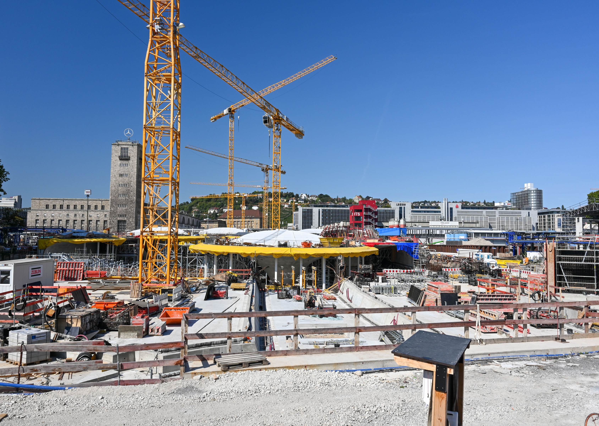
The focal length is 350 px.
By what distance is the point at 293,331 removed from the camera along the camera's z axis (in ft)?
21.8

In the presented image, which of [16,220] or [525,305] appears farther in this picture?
[16,220]

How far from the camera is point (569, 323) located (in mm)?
8469

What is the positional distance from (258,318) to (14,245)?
6042 centimetres

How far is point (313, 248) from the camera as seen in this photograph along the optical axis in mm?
30547

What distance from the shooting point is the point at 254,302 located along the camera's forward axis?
61.6 feet

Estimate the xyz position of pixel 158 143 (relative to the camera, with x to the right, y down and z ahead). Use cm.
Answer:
(-1055, -521, 2633)

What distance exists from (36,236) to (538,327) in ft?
246

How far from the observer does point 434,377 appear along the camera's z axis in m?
3.02

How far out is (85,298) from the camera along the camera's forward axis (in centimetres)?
1695

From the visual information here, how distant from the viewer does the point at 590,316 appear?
8.62 m

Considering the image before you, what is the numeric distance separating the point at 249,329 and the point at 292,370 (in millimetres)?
6429

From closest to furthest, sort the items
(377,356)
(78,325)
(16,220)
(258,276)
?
1. (377,356)
2. (78,325)
3. (258,276)
4. (16,220)

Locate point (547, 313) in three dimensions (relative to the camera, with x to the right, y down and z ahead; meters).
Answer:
(10.34, 4.17, 14.70)

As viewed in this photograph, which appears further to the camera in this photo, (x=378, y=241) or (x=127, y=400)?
(x=378, y=241)

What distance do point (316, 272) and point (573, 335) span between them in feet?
78.6

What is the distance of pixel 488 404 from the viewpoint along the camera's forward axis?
5141 millimetres

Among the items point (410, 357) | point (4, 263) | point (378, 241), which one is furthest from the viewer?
point (378, 241)

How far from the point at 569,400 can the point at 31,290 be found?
799 inches

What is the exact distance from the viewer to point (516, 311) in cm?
834

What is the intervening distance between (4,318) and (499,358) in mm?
15179

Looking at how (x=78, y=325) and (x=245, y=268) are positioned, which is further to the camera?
(x=245, y=268)

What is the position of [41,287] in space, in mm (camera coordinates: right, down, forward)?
(-11193, 3225, 15320)
